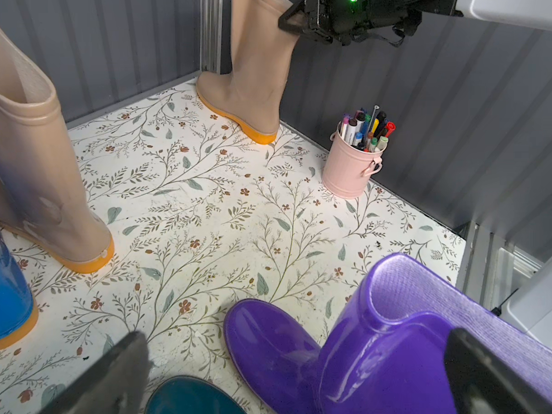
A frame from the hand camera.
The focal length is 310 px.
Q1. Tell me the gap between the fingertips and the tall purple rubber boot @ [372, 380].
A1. about 16.3 centimeters

